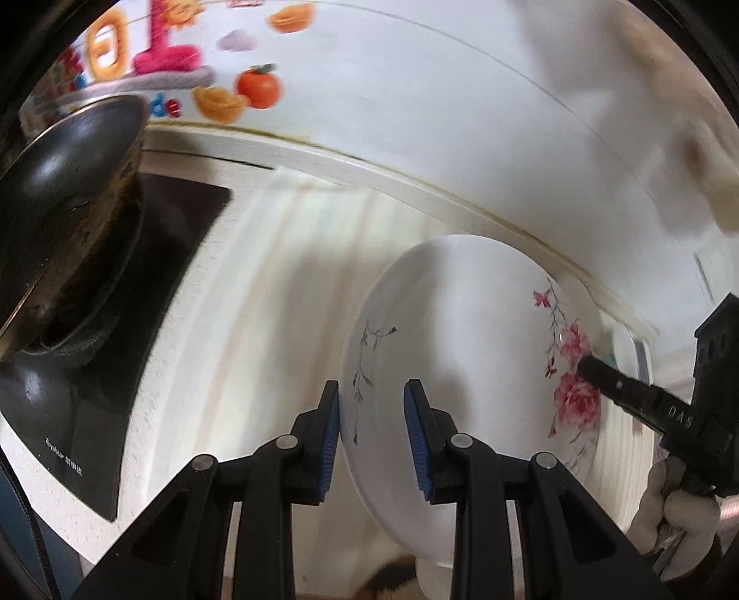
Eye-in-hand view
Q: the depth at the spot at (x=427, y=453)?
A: The scene depth at the spot at (x=427, y=453) is 3 in.
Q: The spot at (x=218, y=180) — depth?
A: The spot at (x=218, y=180) has a depth from the camera of 12 in.
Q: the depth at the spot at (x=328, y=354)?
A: The scene depth at the spot at (x=328, y=354) is 11 in.
